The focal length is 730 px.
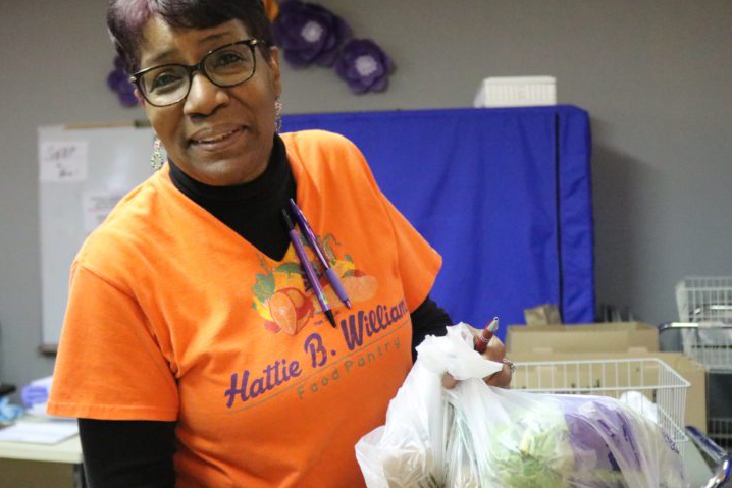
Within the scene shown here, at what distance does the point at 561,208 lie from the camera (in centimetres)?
282

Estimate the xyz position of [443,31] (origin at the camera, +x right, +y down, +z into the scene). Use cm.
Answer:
(37, -102, 348)

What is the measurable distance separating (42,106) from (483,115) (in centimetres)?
248

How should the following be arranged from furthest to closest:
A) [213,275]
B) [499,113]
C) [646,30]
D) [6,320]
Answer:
[6,320] → [646,30] → [499,113] → [213,275]

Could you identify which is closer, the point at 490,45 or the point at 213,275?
the point at 213,275

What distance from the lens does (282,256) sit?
0.95m

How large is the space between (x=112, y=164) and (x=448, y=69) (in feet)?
5.86

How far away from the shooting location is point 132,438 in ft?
2.69

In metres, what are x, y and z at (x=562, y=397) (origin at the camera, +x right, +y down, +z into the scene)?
(0.20, 0.16, 0.76)

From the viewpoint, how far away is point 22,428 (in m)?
2.57

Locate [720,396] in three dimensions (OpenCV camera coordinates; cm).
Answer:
(149, 64, 309)

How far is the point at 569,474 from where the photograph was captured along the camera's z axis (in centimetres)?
68

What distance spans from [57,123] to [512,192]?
2509 mm

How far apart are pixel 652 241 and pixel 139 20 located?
303cm

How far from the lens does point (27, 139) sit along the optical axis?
3955 mm

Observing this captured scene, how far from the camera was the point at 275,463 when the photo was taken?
0.88 metres

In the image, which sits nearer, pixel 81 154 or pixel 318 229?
pixel 318 229

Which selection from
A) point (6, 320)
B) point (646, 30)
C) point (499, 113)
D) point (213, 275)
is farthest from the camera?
point (6, 320)

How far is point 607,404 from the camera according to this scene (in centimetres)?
73

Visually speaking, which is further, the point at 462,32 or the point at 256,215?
the point at 462,32

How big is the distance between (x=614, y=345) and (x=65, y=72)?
10.2ft

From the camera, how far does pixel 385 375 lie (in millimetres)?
967

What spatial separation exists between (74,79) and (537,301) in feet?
8.83
